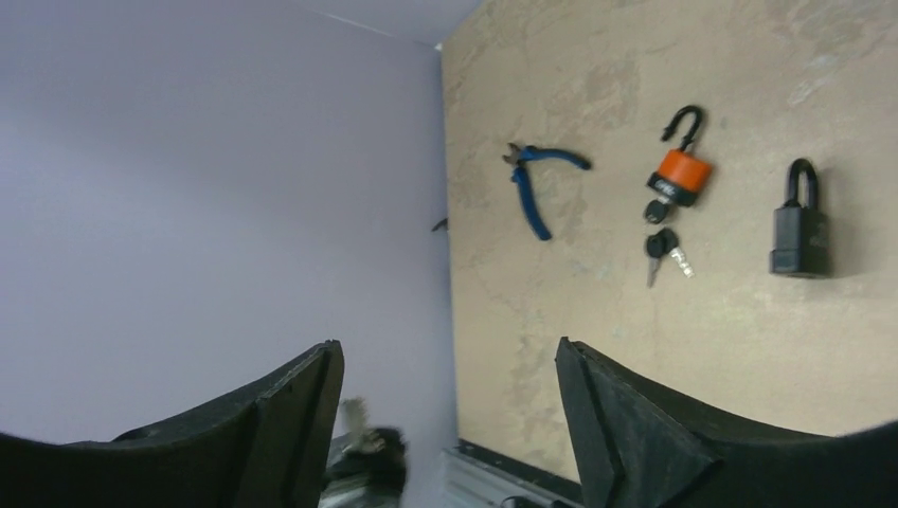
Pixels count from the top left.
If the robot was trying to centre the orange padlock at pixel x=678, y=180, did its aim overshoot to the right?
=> No.
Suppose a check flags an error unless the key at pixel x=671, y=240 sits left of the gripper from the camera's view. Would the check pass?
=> No.
